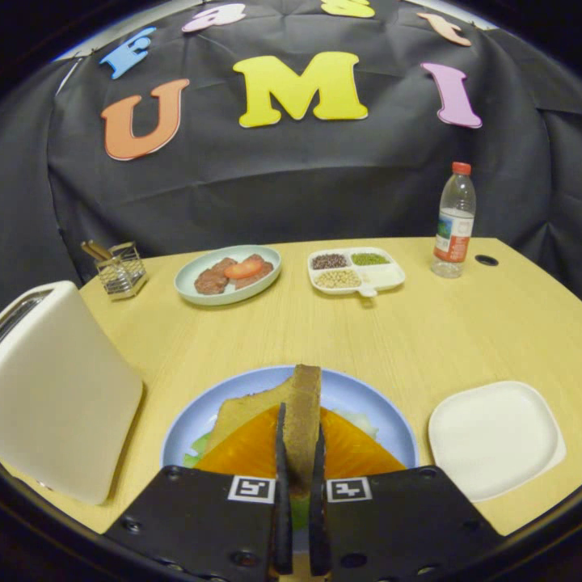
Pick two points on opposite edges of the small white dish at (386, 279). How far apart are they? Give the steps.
Actual span ≈ 16.9 cm
Edge pixels: (308, 272), (403, 272)
Apparent span = 403 − 308 = 95 px
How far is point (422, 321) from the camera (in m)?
0.334
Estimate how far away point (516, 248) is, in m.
0.719
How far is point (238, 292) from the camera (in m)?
0.391
